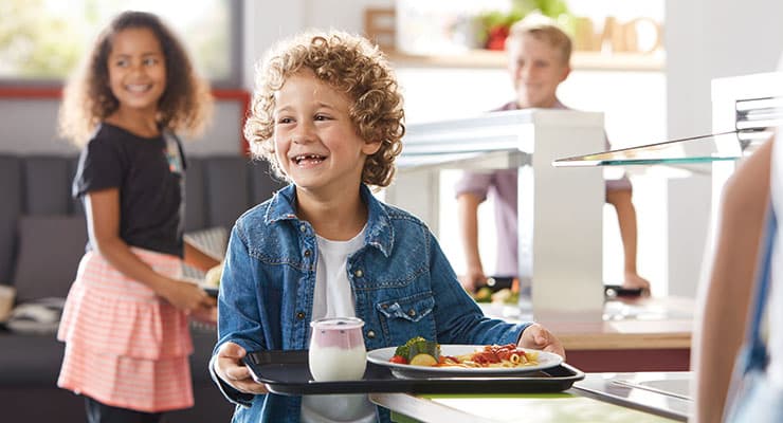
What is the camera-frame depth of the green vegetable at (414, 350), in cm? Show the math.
Opposite edges: (395, 352), (439, 350)
Actual size across the line of sight ≈ 5.4 cm
Size in pixels = sqrt((439 - 395)^2 + (352 - 350)^2) = 44 px
Focal length ≈ 1720 px
Depth = focal length * actual size / size in pixels = 1720 * 5.4 / 44 = 211.1 cm
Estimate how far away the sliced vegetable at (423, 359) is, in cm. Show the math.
Opposite edges: (410, 361), (438, 362)
Actual size across the line of sight ≈ 3.4 cm
Size in pixels = sqrt((438 - 410)^2 + (362 - 361)^2) = 28 px
Depth = focal length * actual size / size in pixels = 1720 * 3.4 / 28 = 208.9 cm
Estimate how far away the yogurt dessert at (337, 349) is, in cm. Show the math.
Opposite edges: (337, 317), (337, 381)
Actual size across the line of sight ≈ 7.5 cm
Size in pixels = 381 - 317 = 64 px
Depth = focal length * actual size / size in pixels = 1720 * 7.5 / 64 = 201.6 cm
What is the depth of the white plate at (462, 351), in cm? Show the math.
Opposite edges: (366, 359), (563, 359)
Actual size across the line of sight ≈ 23.3 cm
Size in pixels = 563 - 366 = 197 px
Depth = focal length * actual size / size in pixels = 1720 * 23.3 / 197 = 203.4 cm
